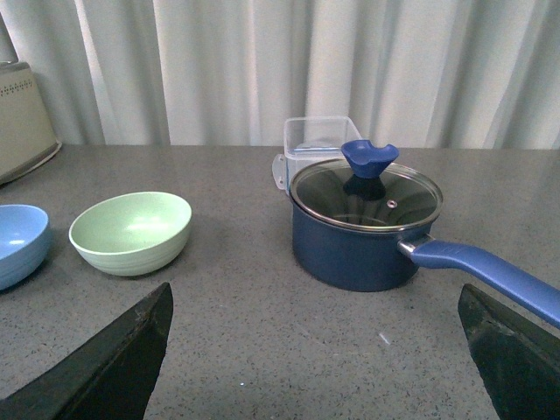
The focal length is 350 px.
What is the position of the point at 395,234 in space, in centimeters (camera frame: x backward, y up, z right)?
(-33.4, -2.0, 11.0)

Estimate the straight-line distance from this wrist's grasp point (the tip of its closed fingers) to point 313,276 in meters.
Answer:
0.311

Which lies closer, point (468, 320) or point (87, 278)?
point (468, 320)

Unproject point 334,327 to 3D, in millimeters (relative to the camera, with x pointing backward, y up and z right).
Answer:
(-341, -111, 53)

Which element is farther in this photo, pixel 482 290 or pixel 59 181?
pixel 59 181

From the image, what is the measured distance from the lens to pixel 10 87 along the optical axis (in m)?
0.631

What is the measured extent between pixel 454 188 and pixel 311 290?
0.371 meters

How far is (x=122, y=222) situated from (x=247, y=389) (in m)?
0.283

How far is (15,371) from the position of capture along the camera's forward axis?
0.300 meters

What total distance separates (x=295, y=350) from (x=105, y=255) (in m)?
0.211

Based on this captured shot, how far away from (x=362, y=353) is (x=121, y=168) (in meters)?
0.580

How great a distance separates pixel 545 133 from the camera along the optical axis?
767 millimetres

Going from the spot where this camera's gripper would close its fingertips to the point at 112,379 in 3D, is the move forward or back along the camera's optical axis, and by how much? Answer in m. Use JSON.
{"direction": "back", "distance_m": 0.030}

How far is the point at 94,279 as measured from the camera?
402 mm

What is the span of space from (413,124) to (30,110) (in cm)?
78.3

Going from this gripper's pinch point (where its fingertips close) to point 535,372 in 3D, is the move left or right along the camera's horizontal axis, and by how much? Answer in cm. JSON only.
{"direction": "right", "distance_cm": 4.7}

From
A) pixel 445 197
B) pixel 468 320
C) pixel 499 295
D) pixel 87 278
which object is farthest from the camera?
pixel 445 197

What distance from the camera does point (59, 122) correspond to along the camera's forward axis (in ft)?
2.529

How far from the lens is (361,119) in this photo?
0.771 metres

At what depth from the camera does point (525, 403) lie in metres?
0.077

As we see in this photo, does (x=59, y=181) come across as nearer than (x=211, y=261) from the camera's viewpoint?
No

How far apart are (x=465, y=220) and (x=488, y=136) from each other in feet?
1.167

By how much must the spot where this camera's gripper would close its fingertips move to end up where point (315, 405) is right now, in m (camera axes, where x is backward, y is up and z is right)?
(-0.173, -0.129, 0.020)

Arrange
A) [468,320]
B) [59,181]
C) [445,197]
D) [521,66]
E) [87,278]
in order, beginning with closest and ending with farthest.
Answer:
[468,320]
[87,278]
[445,197]
[59,181]
[521,66]

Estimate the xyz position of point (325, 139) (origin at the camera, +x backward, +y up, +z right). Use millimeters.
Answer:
(-763, 163, 98)

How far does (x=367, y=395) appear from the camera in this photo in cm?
28.0

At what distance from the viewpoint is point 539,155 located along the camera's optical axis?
742mm
